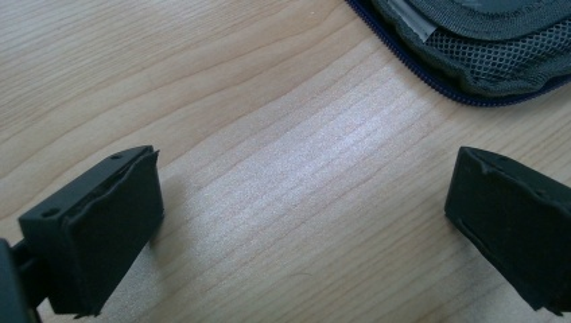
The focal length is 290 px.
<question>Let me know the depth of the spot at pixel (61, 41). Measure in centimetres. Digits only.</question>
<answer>12.5</answer>
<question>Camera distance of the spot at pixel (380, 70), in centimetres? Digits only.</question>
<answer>11.9</answer>
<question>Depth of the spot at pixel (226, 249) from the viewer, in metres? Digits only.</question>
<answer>0.093</answer>
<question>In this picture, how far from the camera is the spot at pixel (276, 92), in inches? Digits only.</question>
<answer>4.5</answer>
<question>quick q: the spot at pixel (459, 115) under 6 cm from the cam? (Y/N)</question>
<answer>N</answer>
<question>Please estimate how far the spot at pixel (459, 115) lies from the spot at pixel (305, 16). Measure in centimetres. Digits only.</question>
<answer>7.7</answer>
